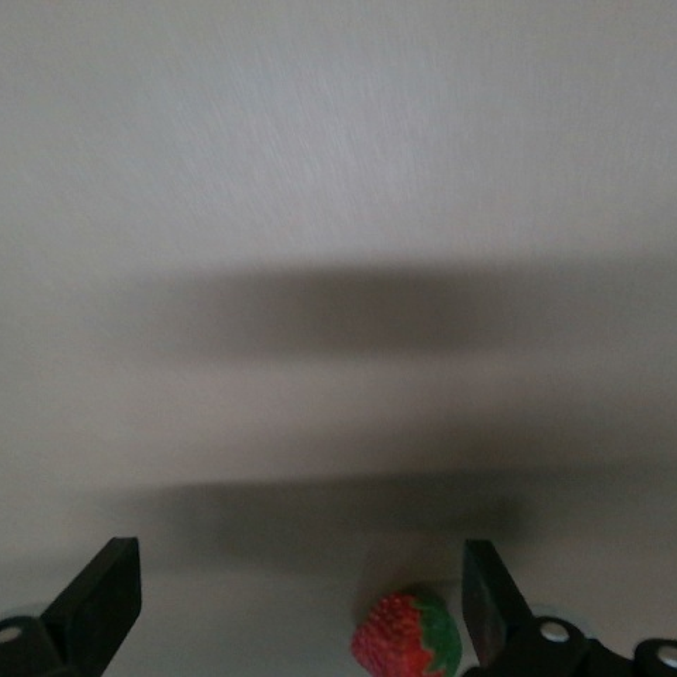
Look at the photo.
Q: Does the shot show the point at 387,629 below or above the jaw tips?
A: below
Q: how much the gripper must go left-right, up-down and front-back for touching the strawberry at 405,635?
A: right 3.3 cm / down 3.5 cm / forward 1.2 cm
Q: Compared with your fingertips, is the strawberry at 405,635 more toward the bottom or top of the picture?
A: bottom
